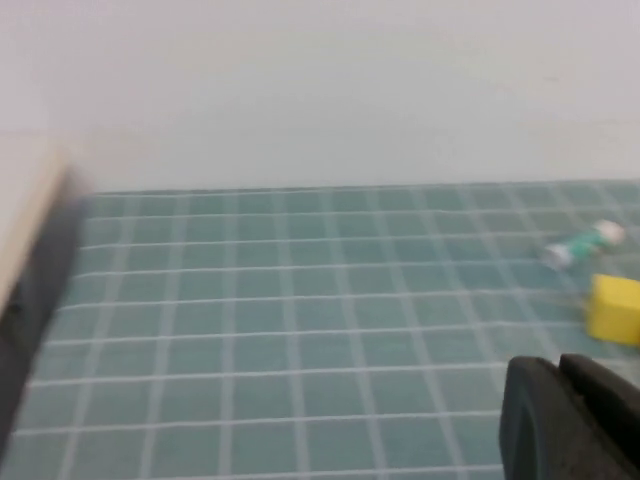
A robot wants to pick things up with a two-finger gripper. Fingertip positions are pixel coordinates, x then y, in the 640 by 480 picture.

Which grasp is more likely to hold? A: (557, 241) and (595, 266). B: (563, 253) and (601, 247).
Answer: A

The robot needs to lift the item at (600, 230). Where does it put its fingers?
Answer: [[561, 239], [601, 264]]

